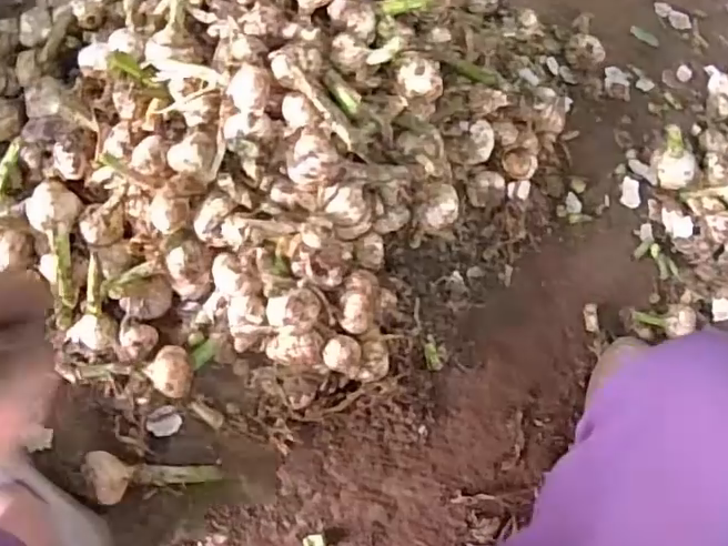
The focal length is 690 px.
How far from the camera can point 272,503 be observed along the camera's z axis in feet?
2.189

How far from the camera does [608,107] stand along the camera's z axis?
940 mm

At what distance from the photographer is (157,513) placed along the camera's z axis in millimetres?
646

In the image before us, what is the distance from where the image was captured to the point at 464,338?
0.760m

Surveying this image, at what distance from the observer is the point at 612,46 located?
0.990 metres
